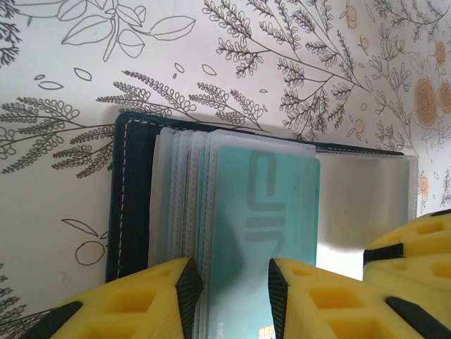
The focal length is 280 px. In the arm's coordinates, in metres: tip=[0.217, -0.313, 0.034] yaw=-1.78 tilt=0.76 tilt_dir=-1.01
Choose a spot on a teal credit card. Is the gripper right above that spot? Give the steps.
Teal credit card: at (261, 205)
Going straight down, the gripper lands at: (224, 266)
Offset right in the image ≈ 0.016 m
Offset up in the image ≈ 0.021 m
Image right, in the arm's axes = (cos(yaw), sin(yaw)) = (cos(-1.78), sin(-1.78)) = (-0.208, -0.978)
Image up, in the arm's axes = (-sin(yaw), cos(yaw)) = (0.978, -0.208)
Move = offset right · image right + offset up · image up = 0.016 · (-0.208, -0.978) + 0.021 · (0.978, -0.208) = (0.017, -0.020) m
New position = tip + move = (0.217, -0.313) + (0.017, -0.020) = (0.234, -0.333) m
Distance to move = √(0.017² + (-0.020)²) = 0.026 m
Lined up (within 0.02 m)? 0.026 ≥ 0.02, so no
